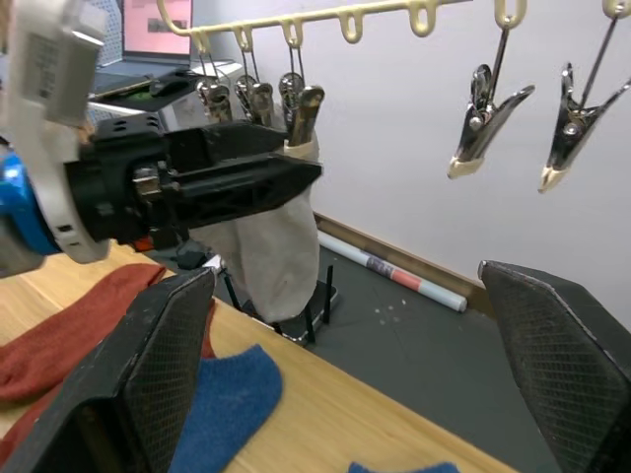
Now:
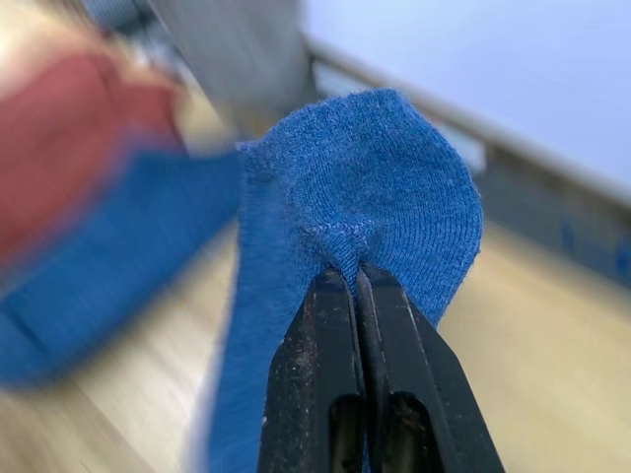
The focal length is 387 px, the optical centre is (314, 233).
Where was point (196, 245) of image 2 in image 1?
[227, 445]
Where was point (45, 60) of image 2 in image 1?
[108, 282]
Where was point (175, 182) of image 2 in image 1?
[210, 390]
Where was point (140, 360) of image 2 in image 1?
out of view
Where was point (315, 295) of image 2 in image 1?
on the gripper
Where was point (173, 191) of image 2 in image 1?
[208, 398]
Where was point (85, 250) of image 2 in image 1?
hidden
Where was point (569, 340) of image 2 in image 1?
out of view
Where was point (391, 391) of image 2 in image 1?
on the gripper
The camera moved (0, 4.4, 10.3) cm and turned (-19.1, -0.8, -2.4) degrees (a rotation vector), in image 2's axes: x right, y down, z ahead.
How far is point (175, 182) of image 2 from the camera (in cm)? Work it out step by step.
Match in image 1: (210, 390)
Lens distortion: small
Corrected for the turn = (210, 390) rotated by (19.1, 0.8, 2.4) degrees = (220, 249)
Parallax in y = 249 - 182 = 67 px
Pixels from centre = 249 - 233 = 16 px
Depth = (focal length · move down - pixels from centre · move ahead) / parallax = (387 · 4.4 - 16 · 10.3) / 67 = (1702.8 - 164.8) / 67 = 1538 / 67 = 23.0 cm
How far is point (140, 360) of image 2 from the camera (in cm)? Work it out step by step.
Match in image 1: out of view, so can't triangulate
Estimated depth ≈ 17.2 cm
